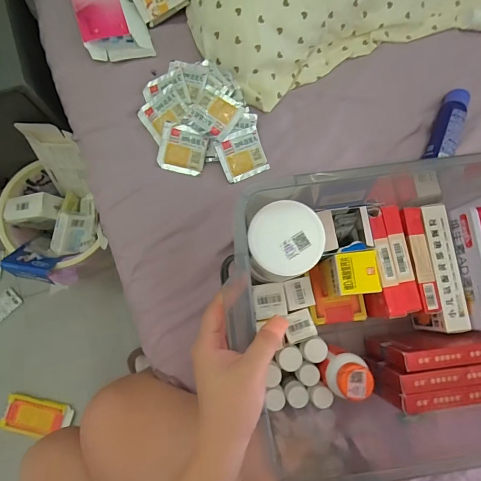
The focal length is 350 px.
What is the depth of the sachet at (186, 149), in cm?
51.4
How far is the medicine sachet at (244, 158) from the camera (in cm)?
51.7
